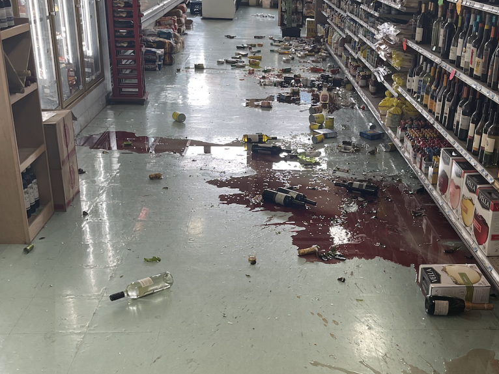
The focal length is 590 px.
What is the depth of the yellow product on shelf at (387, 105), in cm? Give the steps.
Edges: (391, 93), (380, 115)
Physical size ≈ 30.3 cm
Size in pixels = √((391 − 380)² + (115 − 93)²) = 25 px
Distance = focal length × physical size ÷ size in pixels = 590 × 30.3 ÷ 25 = 715.1 cm
